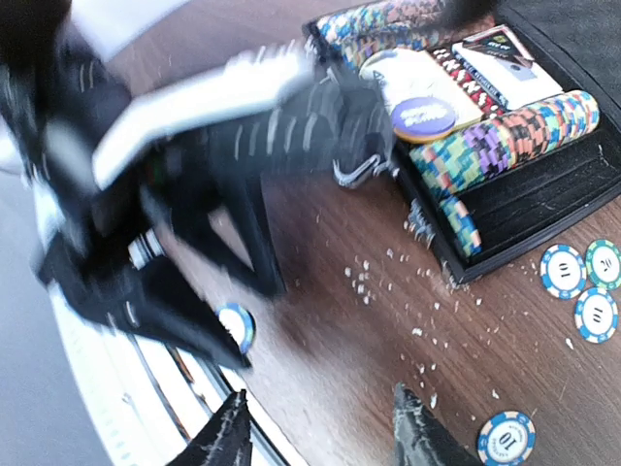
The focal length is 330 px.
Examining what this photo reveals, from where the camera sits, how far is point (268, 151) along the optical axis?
0.082m

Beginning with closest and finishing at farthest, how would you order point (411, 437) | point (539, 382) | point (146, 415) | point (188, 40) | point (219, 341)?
point (411, 437) → point (219, 341) → point (539, 382) → point (146, 415) → point (188, 40)

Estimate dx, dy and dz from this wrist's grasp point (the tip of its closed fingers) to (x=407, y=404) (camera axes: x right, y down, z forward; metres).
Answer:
(0.023, -0.007, -0.013)

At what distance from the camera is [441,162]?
0.194m

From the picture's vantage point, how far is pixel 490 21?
0.840 ft

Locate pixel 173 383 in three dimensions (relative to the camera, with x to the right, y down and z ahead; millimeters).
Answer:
(-107, 115, 214)

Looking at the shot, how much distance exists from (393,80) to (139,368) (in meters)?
0.311

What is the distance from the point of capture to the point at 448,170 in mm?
193

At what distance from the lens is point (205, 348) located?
12.0 centimetres

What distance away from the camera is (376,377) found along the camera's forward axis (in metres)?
0.192

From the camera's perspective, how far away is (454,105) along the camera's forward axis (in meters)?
0.226

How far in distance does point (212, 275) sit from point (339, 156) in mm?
194

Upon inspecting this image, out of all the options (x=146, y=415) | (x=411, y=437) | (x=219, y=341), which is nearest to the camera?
(x=411, y=437)

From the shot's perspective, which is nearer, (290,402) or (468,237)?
(468,237)

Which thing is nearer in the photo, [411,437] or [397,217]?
[411,437]

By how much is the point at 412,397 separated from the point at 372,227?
0.524 ft

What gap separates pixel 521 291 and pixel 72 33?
28.9 centimetres

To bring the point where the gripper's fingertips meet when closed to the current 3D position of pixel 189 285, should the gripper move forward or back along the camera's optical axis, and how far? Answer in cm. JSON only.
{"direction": "forward", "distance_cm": 2.2}

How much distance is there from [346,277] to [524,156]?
153mm

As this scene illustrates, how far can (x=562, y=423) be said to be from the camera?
14.9cm

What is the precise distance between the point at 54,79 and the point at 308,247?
0.189 m

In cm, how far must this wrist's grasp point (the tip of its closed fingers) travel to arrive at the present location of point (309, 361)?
11.7

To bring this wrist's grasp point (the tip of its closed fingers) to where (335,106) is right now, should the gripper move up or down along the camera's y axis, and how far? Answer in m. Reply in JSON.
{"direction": "up", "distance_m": 0.083}

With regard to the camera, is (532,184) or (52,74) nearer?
(52,74)

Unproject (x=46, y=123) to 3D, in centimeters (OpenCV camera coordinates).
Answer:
(-10.1, -4.0, 9.0)

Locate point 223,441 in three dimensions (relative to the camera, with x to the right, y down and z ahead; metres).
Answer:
(-0.022, 0.050, 0.065)

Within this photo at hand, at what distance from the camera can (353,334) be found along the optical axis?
0.677 feet
